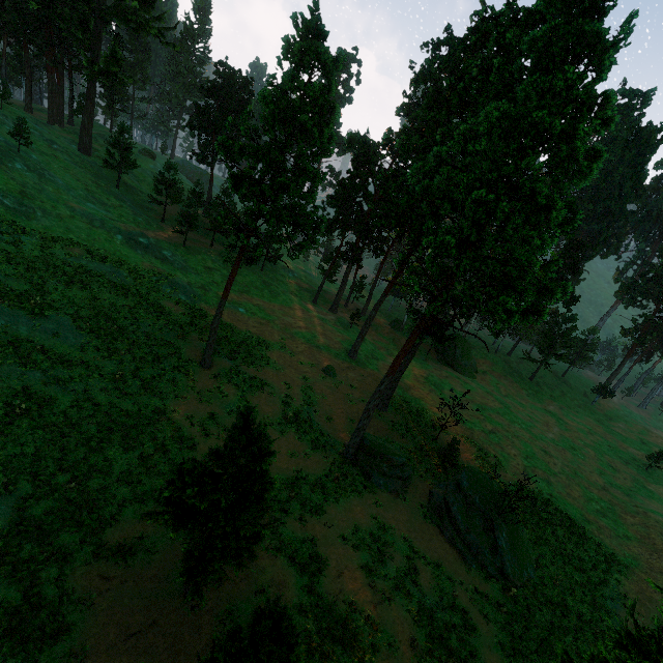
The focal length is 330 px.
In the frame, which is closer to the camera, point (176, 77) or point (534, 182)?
point (534, 182)

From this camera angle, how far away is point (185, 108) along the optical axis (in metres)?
78.5

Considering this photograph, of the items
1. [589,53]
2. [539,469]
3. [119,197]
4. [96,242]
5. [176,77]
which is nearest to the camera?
[589,53]

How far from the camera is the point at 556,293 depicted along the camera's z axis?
18.3 meters

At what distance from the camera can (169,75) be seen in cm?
7294

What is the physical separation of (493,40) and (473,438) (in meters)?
35.2

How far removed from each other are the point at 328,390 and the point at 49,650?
82.5 ft

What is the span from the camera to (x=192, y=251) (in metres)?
44.9

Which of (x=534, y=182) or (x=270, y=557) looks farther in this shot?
(x=534, y=182)

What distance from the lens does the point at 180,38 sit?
69.4 metres

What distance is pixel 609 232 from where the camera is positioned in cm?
6469

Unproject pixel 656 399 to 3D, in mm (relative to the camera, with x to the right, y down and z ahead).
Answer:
(75191, 15710, 76750)

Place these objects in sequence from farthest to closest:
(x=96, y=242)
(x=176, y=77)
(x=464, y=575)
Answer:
1. (x=176, y=77)
2. (x=96, y=242)
3. (x=464, y=575)

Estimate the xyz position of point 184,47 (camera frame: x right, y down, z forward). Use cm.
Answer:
(-3109, -6031, 7031)

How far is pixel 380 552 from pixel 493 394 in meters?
39.5

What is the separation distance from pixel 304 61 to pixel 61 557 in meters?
26.1

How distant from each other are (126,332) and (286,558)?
19.4 meters

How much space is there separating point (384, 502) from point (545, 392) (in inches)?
2011

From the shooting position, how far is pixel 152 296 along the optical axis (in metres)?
31.9

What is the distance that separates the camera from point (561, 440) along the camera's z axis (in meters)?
46.1

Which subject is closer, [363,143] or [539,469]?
[539,469]

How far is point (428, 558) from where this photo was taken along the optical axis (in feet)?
67.8

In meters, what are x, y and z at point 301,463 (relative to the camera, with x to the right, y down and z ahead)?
(-2.10, 9.38, 23.55)
